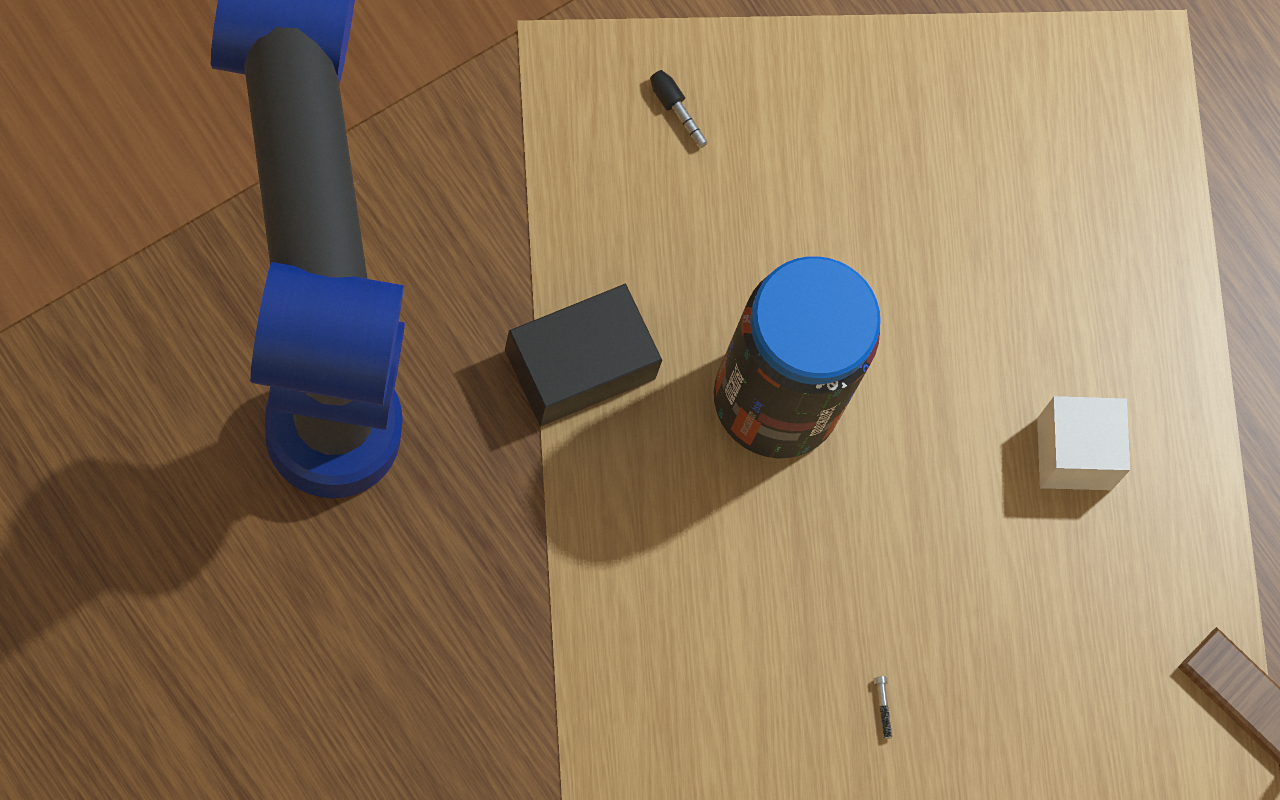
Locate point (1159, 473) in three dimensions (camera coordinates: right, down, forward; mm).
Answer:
(293, 41, 1836)

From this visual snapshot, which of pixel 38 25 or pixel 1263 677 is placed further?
pixel 38 25

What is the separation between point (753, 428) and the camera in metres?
1.772

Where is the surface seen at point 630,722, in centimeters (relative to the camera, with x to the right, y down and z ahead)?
(-0.5, 17.5, 176.1)

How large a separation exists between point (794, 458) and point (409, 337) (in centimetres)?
22.5

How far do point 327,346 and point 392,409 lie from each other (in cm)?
29.8

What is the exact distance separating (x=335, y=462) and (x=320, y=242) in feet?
0.922

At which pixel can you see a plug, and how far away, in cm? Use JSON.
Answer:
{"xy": [674, 102], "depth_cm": 186.1}

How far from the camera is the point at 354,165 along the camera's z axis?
6.038ft

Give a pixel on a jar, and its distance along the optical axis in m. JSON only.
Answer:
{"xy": [797, 356], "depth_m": 1.678}

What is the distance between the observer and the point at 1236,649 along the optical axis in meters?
1.797

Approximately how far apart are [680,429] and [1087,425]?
8.86 inches

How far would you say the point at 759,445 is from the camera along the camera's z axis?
5.881 feet

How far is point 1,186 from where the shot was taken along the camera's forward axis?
2.788 metres

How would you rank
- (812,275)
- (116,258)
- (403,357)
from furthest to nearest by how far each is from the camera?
(116,258)
(403,357)
(812,275)

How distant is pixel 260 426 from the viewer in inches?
70.45

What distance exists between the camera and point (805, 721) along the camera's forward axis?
1772 mm

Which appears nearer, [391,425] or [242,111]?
[391,425]

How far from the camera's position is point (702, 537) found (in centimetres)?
179.6
